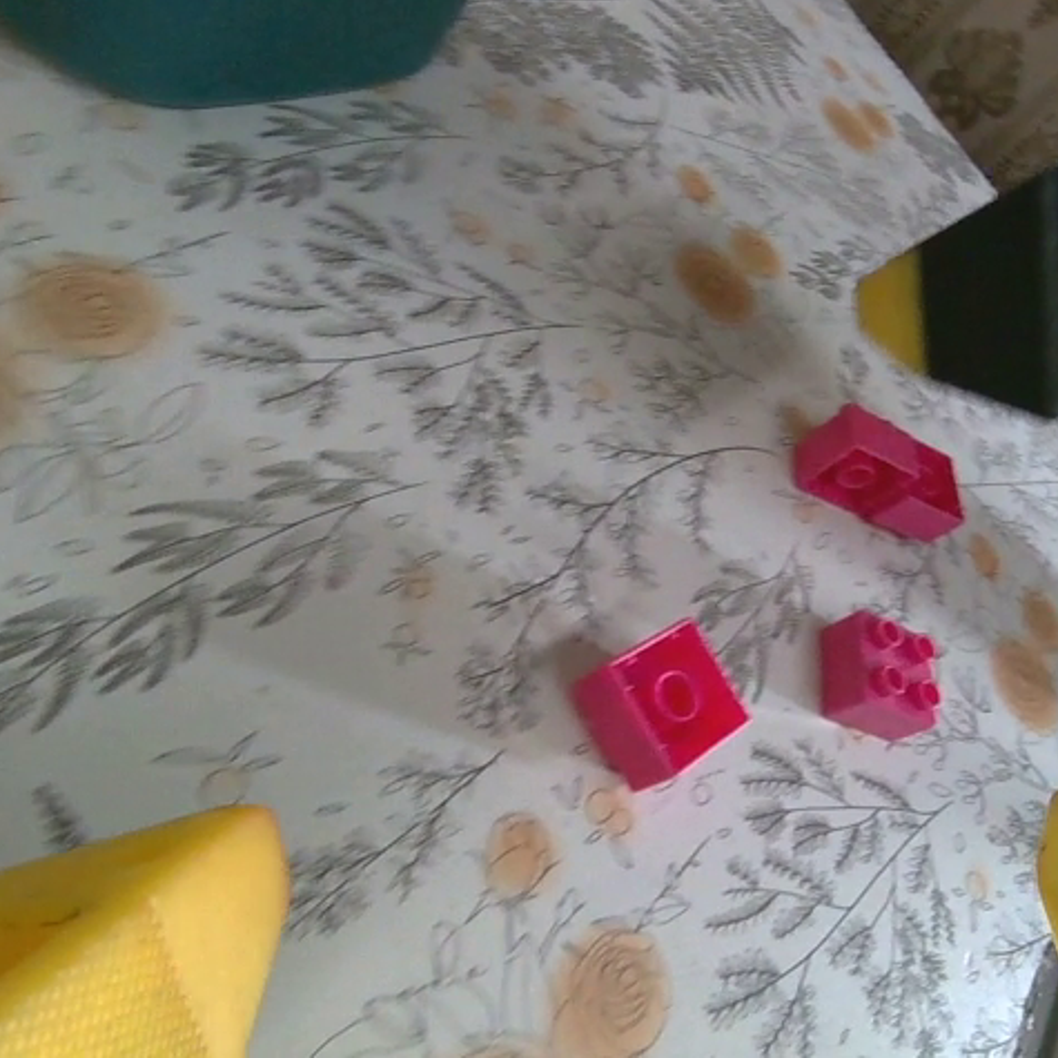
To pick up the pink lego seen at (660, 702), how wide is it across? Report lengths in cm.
4
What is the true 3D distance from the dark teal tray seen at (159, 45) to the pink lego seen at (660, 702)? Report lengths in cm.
20
